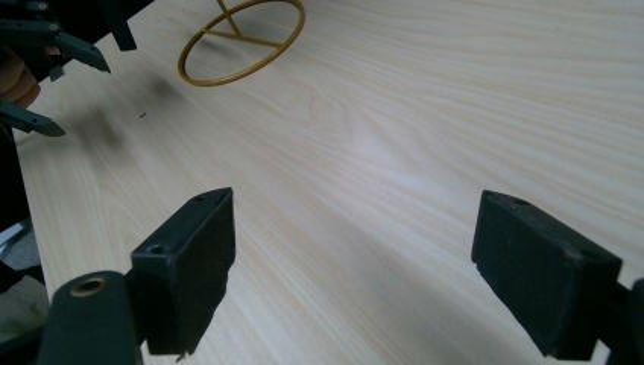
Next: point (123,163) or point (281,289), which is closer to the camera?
point (281,289)
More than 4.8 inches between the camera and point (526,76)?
Yes.
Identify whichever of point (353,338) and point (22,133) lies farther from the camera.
point (22,133)
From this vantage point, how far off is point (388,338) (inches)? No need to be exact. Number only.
6
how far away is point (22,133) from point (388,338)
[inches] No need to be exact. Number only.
21
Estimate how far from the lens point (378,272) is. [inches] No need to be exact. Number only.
7
